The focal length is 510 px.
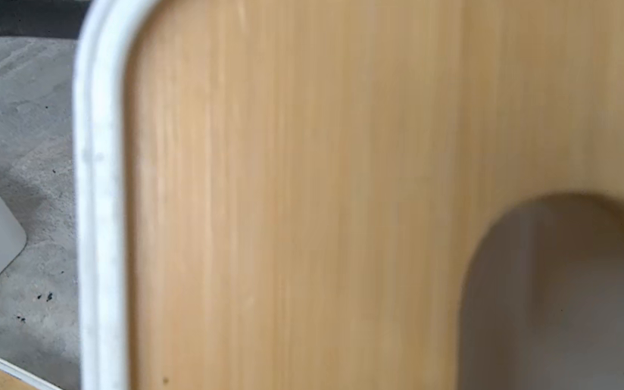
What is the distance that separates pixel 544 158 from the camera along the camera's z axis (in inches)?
2.51

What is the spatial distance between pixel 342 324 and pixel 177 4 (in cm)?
4.0

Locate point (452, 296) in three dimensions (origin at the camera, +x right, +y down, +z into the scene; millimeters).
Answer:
(17, 12, 61)

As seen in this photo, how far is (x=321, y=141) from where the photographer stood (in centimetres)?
6.1

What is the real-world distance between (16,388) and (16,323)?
10.2cm

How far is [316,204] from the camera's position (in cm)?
6.0

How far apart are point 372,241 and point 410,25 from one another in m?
0.024

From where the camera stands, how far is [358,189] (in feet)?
0.200

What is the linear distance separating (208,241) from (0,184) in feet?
1.704

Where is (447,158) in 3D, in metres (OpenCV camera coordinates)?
(0.016, -0.004, 0.062)

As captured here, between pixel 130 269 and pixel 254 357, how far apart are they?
0.058ft

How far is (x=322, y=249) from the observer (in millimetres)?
60

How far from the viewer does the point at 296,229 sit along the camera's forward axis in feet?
0.197

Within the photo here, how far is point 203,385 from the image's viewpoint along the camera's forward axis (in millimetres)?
59

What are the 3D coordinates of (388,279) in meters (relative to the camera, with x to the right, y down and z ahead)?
(0.009, 0.010, 0.061)

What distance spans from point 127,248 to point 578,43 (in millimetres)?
57

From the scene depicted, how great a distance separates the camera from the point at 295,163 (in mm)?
60

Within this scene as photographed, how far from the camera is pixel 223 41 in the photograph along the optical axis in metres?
0.060
